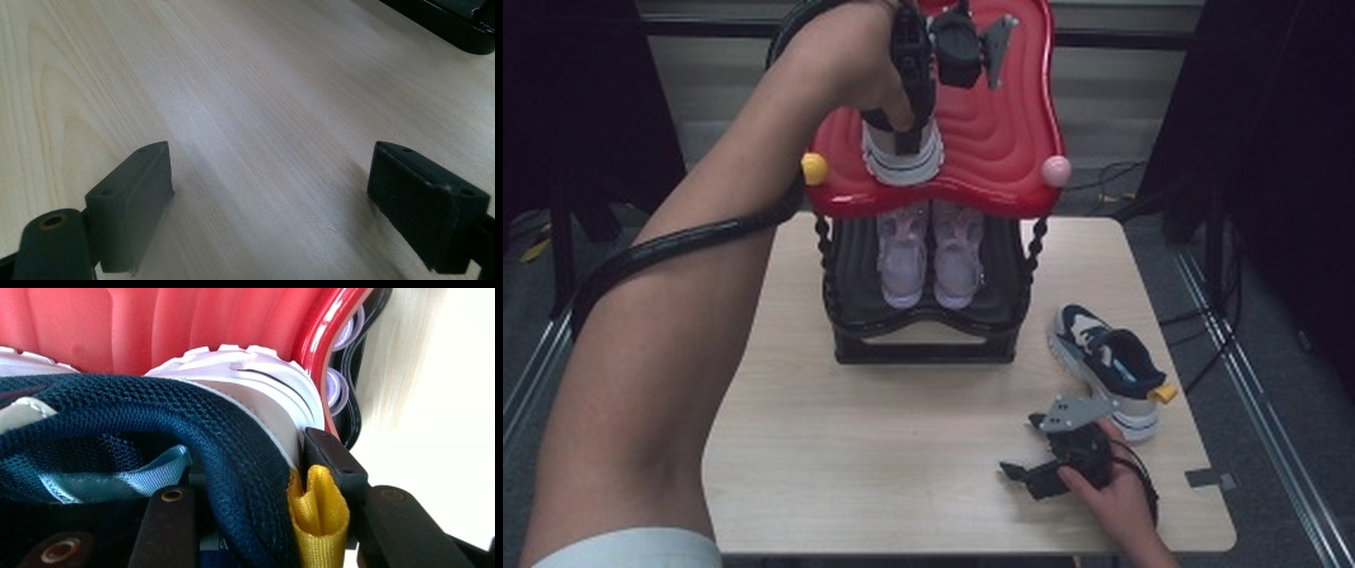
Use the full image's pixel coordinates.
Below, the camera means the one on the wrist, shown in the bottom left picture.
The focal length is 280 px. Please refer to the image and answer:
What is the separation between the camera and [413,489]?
17.07 inches

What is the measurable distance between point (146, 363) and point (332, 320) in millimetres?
84

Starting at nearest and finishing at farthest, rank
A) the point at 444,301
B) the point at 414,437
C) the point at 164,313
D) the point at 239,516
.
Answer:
the point at 239,516, the point at 164,313, the point at 444,301, the point at 414,437

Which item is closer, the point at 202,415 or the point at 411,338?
the point at 202,415

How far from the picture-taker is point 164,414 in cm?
7.4

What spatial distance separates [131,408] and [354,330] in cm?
29.8

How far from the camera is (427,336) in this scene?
1.251ft

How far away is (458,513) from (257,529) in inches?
18.97

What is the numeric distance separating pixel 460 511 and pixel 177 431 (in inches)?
19.50

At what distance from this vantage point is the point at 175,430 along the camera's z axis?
7.6 centimetres

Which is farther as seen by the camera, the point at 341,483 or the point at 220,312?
the point at 220,312

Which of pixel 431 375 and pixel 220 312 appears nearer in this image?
pixel 220 312

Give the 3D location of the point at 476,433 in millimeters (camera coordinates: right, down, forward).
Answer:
(316, 8, 386)

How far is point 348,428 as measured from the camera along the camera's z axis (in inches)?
13.73

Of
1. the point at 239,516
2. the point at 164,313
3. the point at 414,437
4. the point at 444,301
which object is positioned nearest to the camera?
the point at 239,516

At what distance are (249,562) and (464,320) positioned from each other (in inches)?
17.38

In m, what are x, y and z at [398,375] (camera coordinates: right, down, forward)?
(0.218, -0.076, 0.404)

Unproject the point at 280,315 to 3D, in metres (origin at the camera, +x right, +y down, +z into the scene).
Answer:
(0.015, -0.051, 0.127)

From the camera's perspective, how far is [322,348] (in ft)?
0.419

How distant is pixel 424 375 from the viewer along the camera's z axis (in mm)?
392

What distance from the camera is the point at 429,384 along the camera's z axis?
1.289 ft

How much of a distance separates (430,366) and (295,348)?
347 mm

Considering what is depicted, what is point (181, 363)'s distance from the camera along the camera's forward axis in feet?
0.394
